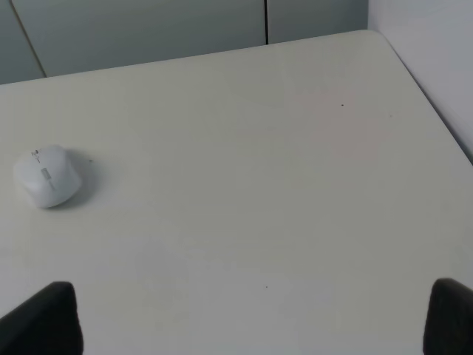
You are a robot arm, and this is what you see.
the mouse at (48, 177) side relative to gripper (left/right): left
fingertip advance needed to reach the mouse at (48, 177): 34.1 cm
